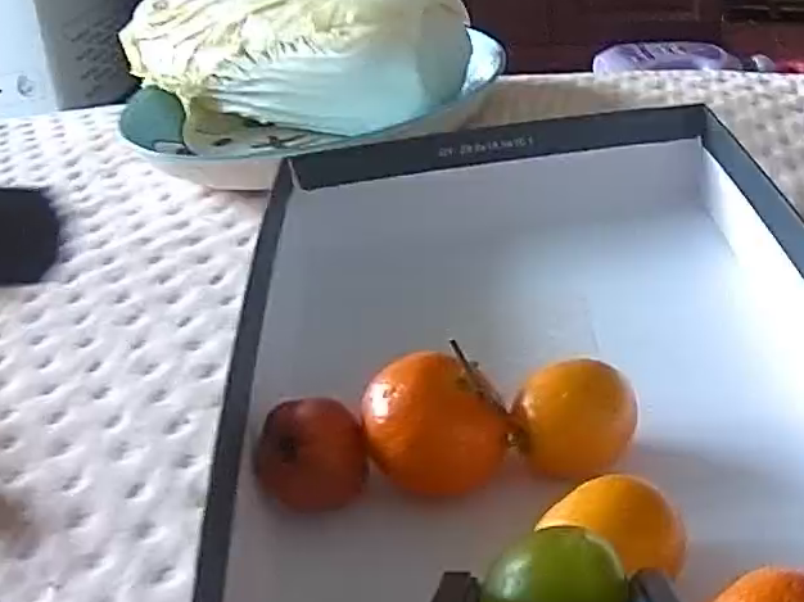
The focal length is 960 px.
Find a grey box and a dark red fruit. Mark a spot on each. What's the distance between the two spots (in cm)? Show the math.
Grey box: pixel (263, 290), depth ≈ 29.5 cm
Dark red fruit: pixel (311, 455), depth ≈ 24.0 cm
Difference across the image ≈ 5.5 cm
Depth difference = 29.5 − 24.0 = 5.5 cm
Distance = √(difference across the image² + depth difference²) = √(5.5² + 5.5²) = 7.8 cm
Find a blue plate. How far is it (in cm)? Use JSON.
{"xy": [183, 161], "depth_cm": 39.8}
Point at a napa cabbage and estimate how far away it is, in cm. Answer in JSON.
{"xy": [302, 53], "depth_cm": 42.4}
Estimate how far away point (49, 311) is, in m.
0.362
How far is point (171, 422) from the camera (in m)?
0.297
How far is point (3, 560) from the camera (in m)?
0.248
